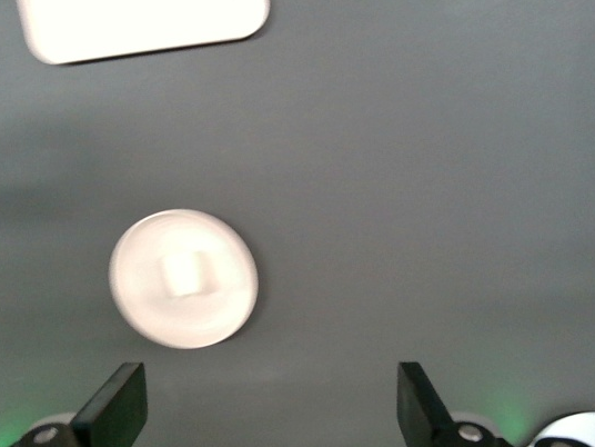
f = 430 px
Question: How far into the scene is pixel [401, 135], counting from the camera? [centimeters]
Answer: Around 54.0 cm.

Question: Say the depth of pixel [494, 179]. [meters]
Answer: That's 0.544 m.

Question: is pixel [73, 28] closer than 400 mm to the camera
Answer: No

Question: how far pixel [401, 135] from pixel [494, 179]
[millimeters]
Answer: roughly 132 mm

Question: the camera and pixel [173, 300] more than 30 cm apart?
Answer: Yes

